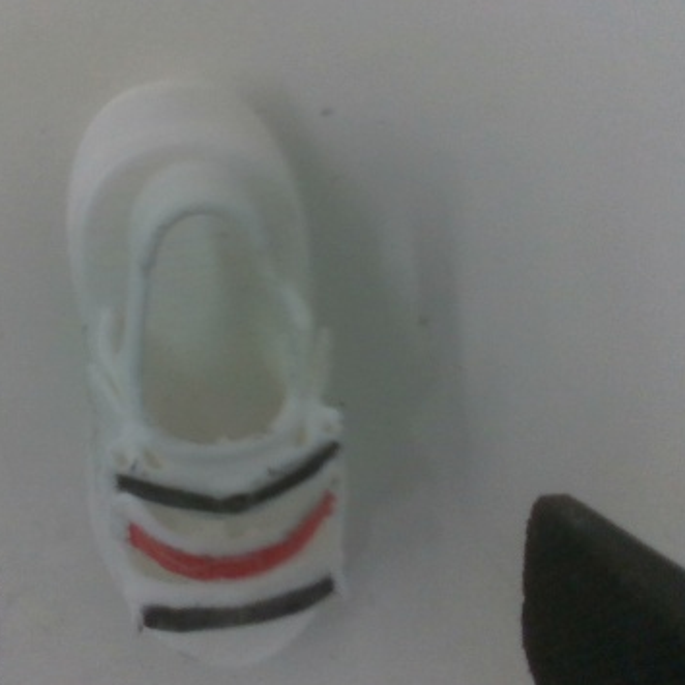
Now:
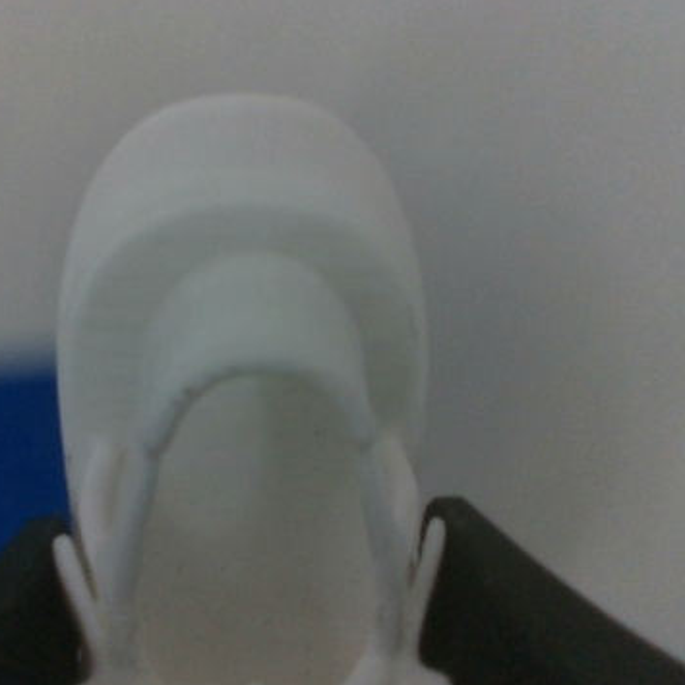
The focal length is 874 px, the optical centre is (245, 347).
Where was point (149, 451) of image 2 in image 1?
moved
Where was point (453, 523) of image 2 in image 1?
on the gripper
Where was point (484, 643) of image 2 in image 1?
on the gripper
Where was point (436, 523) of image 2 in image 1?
on the gripper
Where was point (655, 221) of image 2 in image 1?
out of view
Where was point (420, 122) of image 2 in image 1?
out of view
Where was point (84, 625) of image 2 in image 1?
on the gripper
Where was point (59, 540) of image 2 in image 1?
on the gripper
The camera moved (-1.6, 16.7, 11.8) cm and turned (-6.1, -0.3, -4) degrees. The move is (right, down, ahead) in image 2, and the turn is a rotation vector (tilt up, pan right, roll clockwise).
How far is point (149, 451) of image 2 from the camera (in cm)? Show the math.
In image 1: it moved, so can't triangulate
Depth by eye: about 13.7 cm
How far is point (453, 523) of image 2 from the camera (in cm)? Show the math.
In image 1: it moves with the camera, so can't triangulate
Depth by eye: about 10.6 cm
